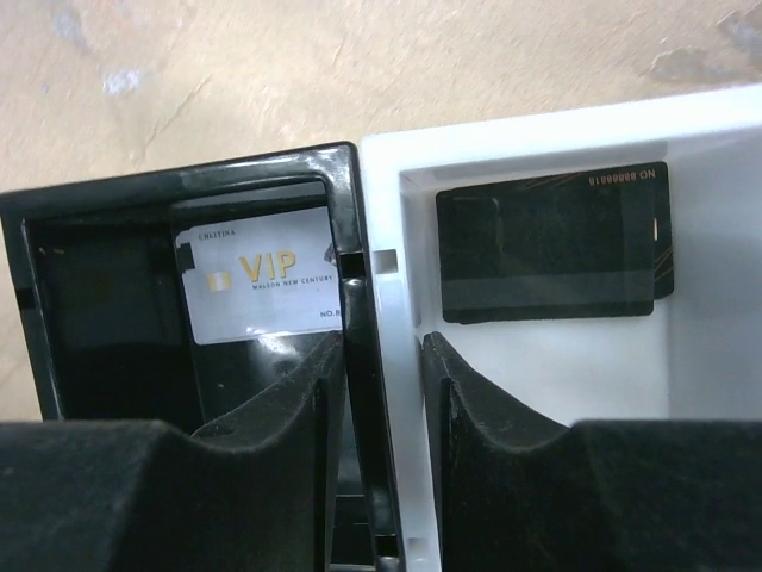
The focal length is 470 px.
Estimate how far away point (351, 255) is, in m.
0.133
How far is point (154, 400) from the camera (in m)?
0.193
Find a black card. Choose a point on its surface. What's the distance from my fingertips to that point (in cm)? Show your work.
Where the fingertips would meet: pixel (385, 342), depth ≈ 15.0 cm
Black card: pixel (573, 244), depth ≈ 18.7 cm
Ahead = object depth - fingertip depth = 18.7 - 15.0 = 3.7 cm
Right of the fingertips ≈ 7.5 cm
Down from the fingertips ≈ -3.5 cm
Total distance = sqrt(ahead^2 + right^2 + down^2) = sqrt(3.7^2 + 7.5^2 + (-3.5)^2) = 9.1 cm
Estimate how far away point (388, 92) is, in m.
0.201
